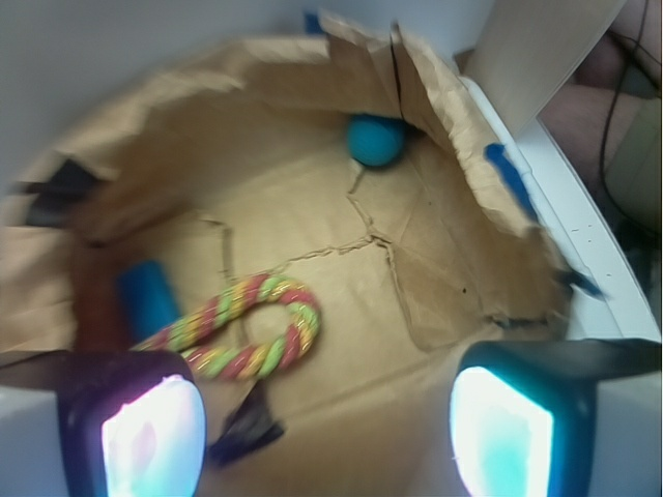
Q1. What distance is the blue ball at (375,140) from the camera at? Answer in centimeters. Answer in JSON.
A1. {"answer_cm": 22.7}

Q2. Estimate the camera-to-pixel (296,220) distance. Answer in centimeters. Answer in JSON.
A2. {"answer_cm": 24.6}

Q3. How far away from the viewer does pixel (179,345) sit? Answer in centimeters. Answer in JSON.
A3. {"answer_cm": 20.2}

